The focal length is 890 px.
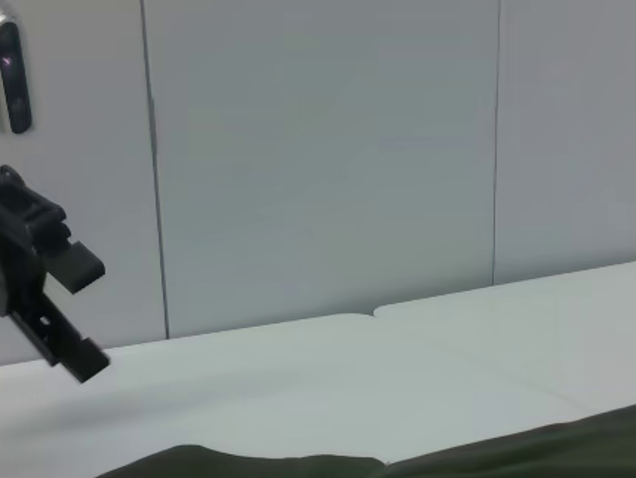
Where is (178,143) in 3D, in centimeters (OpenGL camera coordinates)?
(-13.1, 9.0, -84.6)

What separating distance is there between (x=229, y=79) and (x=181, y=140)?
0.241ft

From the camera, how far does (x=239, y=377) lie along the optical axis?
0.75 metres

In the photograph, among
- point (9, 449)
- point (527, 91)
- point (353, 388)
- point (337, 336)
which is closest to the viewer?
point (9, 449)

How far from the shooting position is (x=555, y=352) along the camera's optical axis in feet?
2.58

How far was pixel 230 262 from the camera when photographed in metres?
0.89

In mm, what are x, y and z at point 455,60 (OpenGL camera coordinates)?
(145, 188, -964)

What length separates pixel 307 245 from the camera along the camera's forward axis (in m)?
0.93

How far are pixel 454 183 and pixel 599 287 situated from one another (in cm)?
20.0

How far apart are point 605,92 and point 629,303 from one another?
26.8cm

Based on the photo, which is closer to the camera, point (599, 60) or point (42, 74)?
point (42, 74)

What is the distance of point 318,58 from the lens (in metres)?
0.89

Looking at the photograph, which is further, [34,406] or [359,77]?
[359,77]

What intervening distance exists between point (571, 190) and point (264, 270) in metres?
0.40

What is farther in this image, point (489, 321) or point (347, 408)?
point (489, 321)

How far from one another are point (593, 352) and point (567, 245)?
1.050 ft

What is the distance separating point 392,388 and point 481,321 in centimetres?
21.0

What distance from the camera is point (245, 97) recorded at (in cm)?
86.7

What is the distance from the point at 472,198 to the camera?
3.310ft

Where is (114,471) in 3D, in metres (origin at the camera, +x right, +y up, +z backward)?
(-0.129, -0.147, -0.562)

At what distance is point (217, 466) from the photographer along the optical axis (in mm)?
565

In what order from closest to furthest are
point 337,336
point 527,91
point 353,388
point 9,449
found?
point 9,449, point 353,388, point 337,336, point 527,91

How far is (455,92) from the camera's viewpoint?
97.2 centimetres
